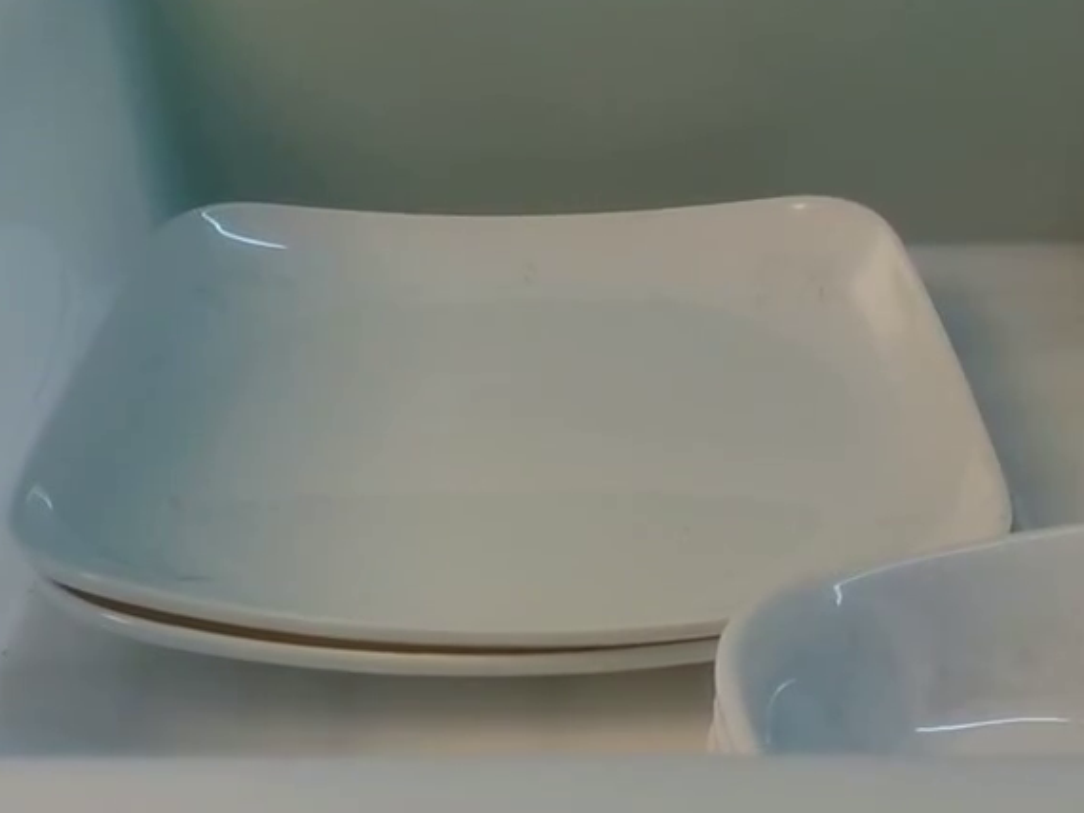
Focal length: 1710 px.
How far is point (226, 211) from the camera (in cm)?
56.1
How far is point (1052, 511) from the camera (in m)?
0.45
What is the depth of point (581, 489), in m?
0.45
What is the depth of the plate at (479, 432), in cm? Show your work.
Actual size ≈ 24.1 cm
Edges: (45, 430), (981, 420)
Size in the image = √((981 − 45)² + (430 − 420)²) = 936 px
Depth = focal length × actual size / size in the image = 1710 × 24.1 / 936 = 44.0 cm
